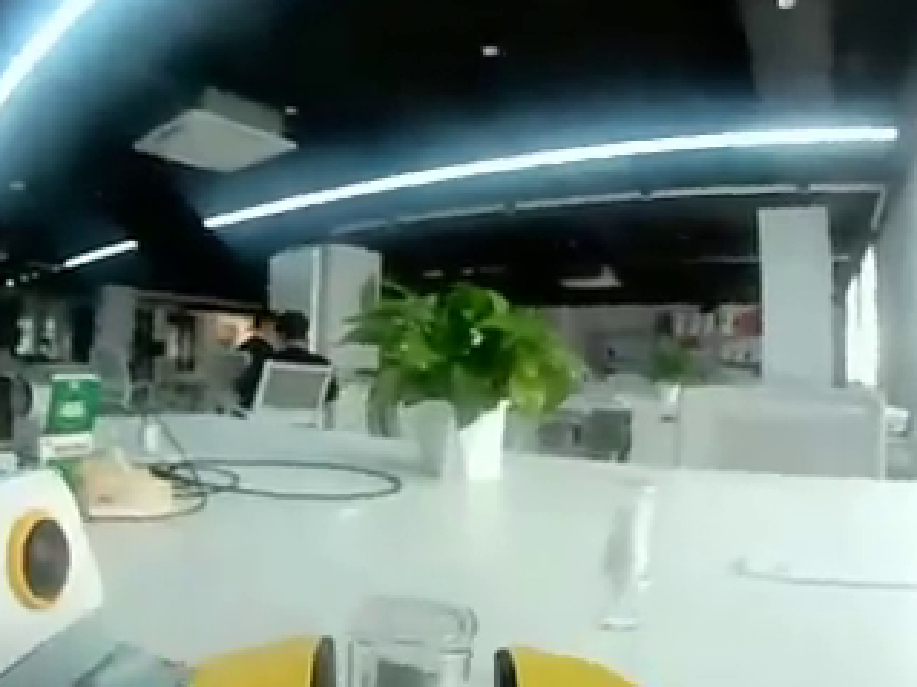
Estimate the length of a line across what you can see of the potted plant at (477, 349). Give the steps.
True span ≈ 25.4 cm
Edge pixels: (403, 417), (523, 309)
Span in pixels = √((523 − 403)² + (417 − 309)²) = 161 px
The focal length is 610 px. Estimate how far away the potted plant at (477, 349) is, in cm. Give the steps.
Depth = focal length × true span / span in pixels = 610 × 25.4 / 161 = 96.2 cm
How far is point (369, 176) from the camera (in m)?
4.421
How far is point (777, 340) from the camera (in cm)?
448.9
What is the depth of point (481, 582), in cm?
49.2
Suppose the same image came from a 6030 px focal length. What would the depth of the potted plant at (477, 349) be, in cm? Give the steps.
Depth = focal length × true span / span in pixels = 6030 × 25.4 / 161 = 951.3 cm
